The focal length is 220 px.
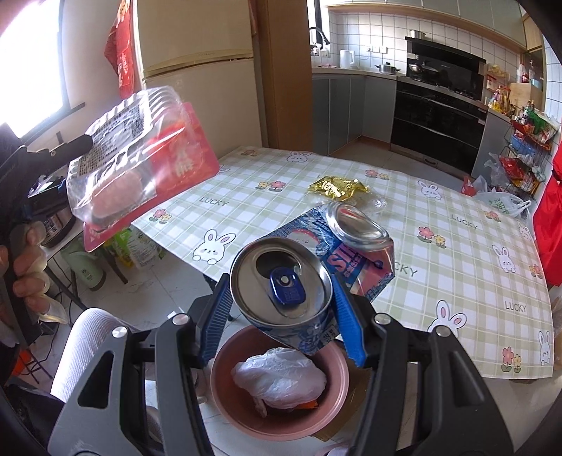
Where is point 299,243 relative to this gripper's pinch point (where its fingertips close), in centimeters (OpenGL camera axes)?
(1.1, 2.4, -1.1)

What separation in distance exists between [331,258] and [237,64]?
0.892 m

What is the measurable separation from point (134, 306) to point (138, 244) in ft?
1.054

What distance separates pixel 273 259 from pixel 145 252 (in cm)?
112.1

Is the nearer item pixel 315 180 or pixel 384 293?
pixel 384 293

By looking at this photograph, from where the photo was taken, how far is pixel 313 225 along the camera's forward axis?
151 millimetres

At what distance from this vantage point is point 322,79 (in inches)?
46.85

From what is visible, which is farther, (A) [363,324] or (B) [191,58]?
(B) [191,58]

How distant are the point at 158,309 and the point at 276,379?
0.749 m

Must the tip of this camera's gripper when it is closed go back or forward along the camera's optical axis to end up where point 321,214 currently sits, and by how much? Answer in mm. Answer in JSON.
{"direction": "forward", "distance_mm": 27}

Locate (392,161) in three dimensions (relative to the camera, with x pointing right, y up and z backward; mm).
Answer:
(1046, 591, -1779)

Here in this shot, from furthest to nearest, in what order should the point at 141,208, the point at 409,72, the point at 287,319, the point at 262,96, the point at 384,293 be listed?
the point at 409,72 > the point at 262,96 > the point at 384,293 > the point at 141,208 > the point at 287,319

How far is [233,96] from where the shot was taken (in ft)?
2.480

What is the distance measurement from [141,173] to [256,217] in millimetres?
361

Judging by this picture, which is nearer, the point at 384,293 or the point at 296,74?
the point at 384,293

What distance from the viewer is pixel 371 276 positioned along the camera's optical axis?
0.134 metres

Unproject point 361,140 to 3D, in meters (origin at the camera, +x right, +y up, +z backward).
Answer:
(0.866, 0.911, -2.089)

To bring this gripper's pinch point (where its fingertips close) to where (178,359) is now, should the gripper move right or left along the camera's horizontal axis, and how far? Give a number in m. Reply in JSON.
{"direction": "left", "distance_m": 0.033}

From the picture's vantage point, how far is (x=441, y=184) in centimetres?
147.7

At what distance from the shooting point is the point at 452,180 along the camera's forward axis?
152.3 cm

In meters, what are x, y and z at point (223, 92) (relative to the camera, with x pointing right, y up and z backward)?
(-0.226, 0.521, -0.712)

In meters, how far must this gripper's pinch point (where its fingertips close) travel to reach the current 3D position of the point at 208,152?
0.118

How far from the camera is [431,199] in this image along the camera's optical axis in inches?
20.56

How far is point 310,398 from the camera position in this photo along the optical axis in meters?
0.374

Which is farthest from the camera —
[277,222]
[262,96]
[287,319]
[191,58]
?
[262,96]

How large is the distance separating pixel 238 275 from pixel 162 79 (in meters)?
0.745

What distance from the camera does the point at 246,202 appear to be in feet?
1.820
